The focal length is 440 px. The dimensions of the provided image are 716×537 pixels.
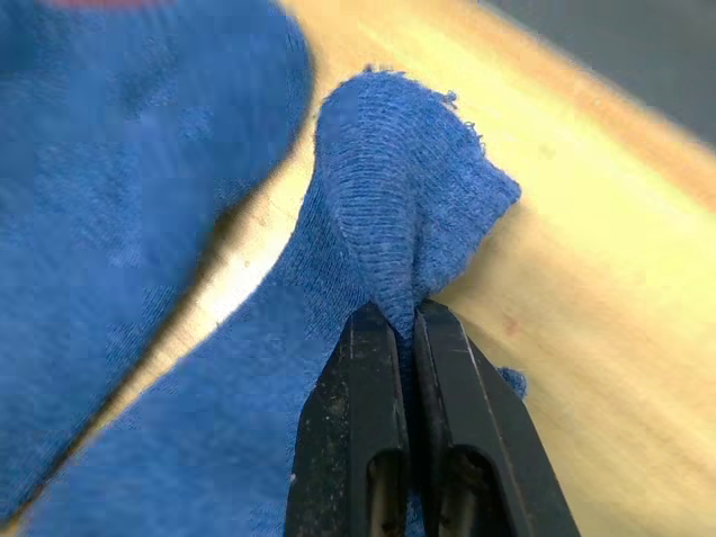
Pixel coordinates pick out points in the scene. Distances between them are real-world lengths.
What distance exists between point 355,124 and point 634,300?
80 mm

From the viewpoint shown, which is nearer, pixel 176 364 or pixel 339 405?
pixel 339 405

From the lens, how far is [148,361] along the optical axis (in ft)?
0.36

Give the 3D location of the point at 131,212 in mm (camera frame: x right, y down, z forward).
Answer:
(-57, -14, 109)

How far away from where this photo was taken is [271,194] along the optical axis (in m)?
0.11

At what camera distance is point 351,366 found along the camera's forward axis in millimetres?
72

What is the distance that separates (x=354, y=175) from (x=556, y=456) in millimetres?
79

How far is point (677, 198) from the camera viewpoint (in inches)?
4.39

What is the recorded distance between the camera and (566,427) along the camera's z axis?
0.10 m

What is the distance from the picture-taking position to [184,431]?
9.7 centimetres

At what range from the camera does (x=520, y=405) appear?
68mm

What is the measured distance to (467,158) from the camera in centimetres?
10.0

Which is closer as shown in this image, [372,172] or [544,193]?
[372,172]

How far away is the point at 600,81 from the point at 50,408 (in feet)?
0.53

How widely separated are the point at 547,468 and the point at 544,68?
105mm

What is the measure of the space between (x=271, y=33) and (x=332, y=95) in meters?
0.03

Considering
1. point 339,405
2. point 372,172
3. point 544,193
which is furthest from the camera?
point 544,193

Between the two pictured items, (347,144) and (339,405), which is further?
(347,144)

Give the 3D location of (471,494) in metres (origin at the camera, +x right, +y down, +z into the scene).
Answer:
(0.016, 0.031, 0.061)

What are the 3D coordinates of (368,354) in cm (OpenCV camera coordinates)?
(0.2, 1.5, 7.5)

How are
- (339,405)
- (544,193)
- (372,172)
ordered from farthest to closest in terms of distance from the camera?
(544,193)
(372,172)
(339,405)

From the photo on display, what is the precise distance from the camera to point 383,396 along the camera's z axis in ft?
0.22

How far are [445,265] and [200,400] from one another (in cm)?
6.2
